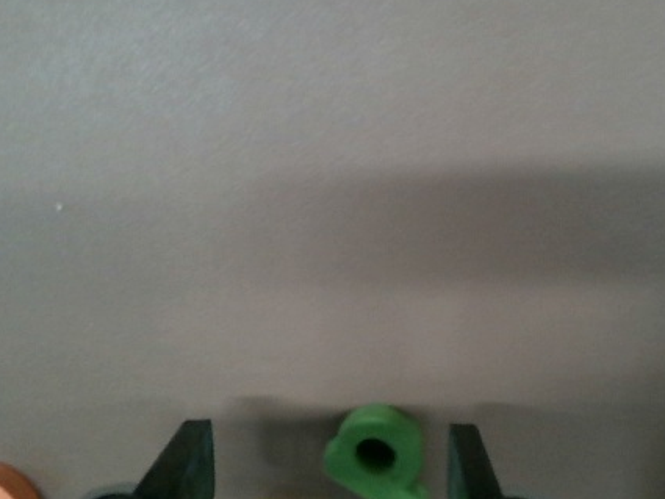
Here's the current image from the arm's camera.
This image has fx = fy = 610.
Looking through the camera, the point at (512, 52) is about 14.8 cm away.
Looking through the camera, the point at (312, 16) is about 15.3 cm away.
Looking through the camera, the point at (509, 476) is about 17.1 cm away.
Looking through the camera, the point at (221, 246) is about 16.9 cm away.
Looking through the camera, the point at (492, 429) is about 16.9 cm away.
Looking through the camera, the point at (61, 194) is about 17.3 cm away.
